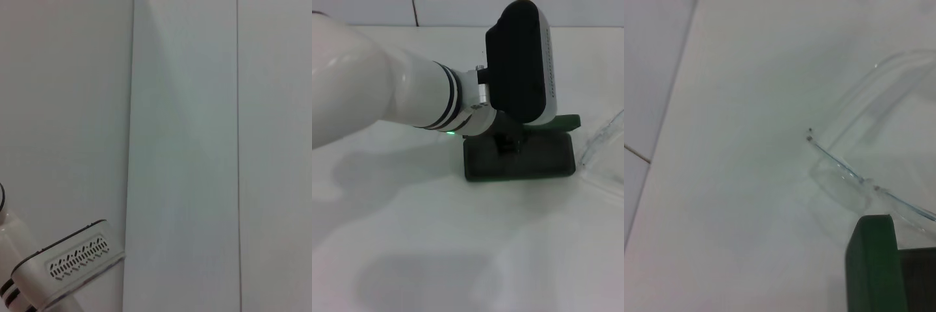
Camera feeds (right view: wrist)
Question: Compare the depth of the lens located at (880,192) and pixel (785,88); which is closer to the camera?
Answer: the lens located at (880,192)

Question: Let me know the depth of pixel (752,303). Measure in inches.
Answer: approximately 12.5in

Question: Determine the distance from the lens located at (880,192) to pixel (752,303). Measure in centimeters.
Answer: approximately 13.4cm

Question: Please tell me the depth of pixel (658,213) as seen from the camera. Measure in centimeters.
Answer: approximately 41.8cm

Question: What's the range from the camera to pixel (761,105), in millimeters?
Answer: approximately 427mm

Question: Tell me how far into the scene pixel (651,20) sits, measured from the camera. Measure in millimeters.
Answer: approximately 504mm

